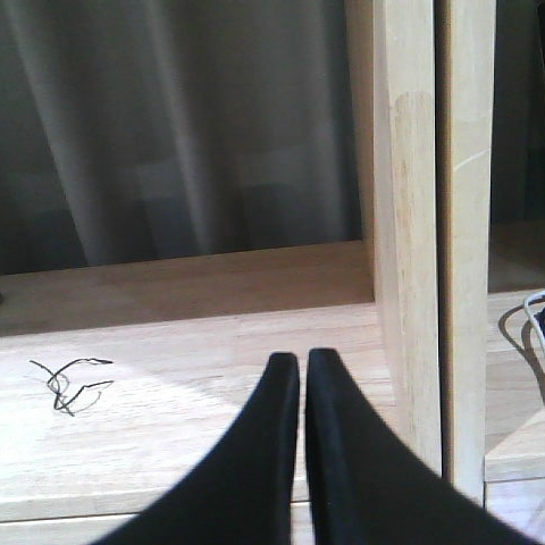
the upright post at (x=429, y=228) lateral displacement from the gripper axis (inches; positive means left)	-2.3
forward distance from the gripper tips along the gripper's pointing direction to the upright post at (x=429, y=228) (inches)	5.0
